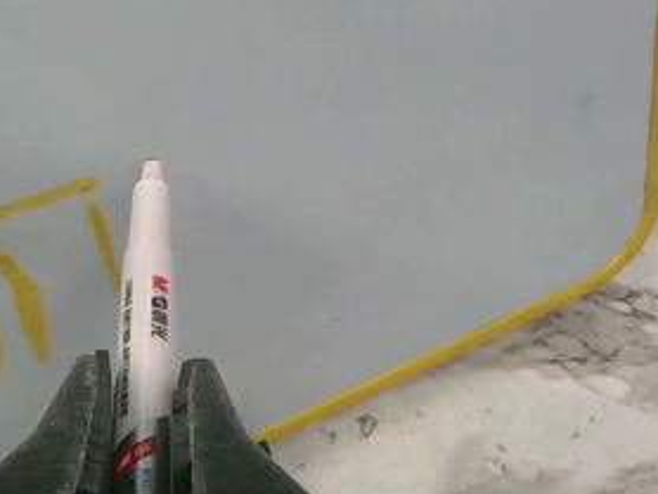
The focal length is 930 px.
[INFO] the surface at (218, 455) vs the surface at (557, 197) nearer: the surface at (218, 455)
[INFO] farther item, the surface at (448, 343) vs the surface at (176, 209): the surface at (448, 343)
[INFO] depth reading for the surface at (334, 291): 25 cm
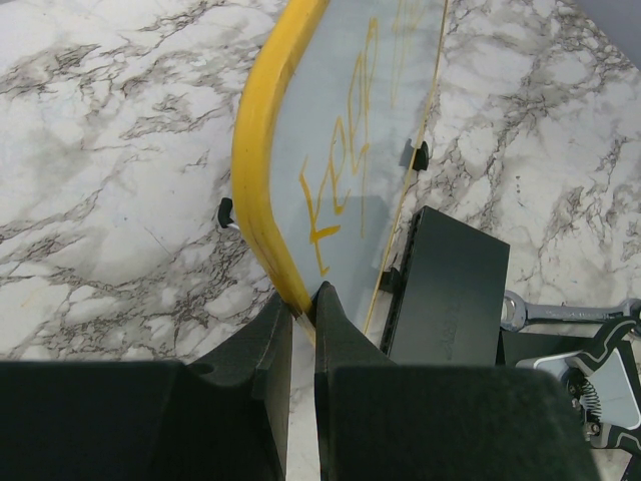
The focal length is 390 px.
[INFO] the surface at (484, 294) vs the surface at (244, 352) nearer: the surface at (244, 352)
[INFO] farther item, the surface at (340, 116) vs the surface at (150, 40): the surface at (150, 40)
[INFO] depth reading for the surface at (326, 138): 11 cm
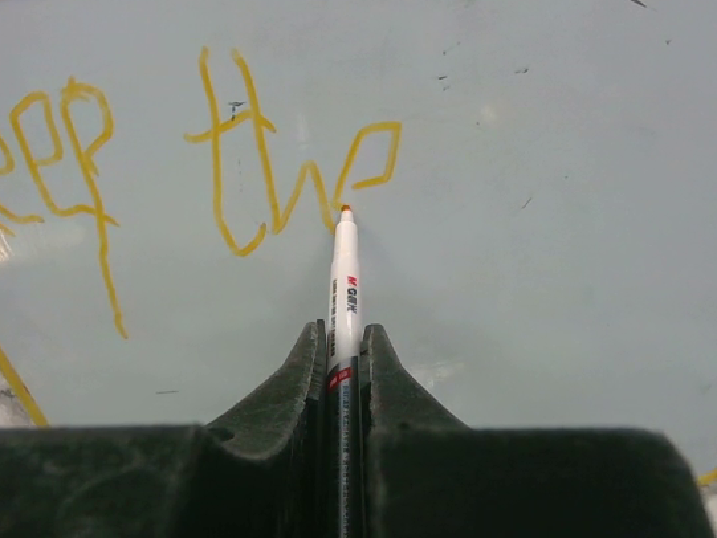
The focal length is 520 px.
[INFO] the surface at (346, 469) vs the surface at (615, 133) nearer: the surface at (346, 469)
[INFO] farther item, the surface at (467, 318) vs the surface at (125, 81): the surface at (467, 318)
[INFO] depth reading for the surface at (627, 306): 22 cm
